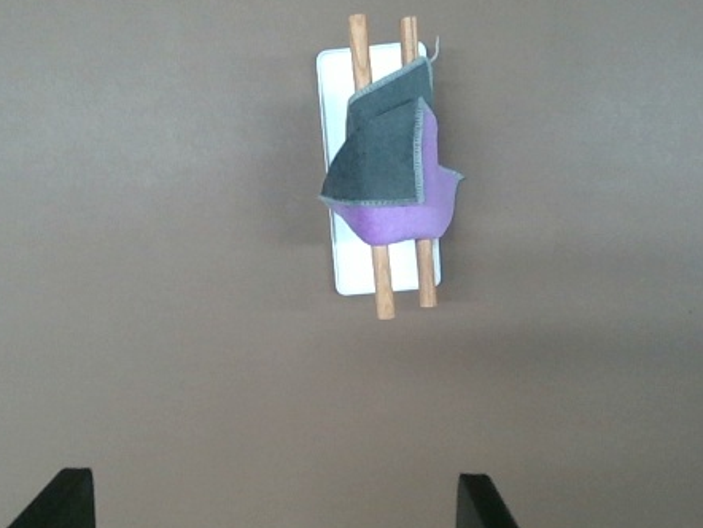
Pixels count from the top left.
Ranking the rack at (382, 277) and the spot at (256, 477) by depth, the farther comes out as the spot at (256, 477).
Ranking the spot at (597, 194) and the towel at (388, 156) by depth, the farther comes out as the spot at (597, 194).
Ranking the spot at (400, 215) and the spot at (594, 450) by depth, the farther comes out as the spot at (594, 450).
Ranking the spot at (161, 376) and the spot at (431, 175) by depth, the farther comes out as the spot at (161, 376).
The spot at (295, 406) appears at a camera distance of 65 cm.
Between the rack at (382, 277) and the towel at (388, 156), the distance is 10 cm.
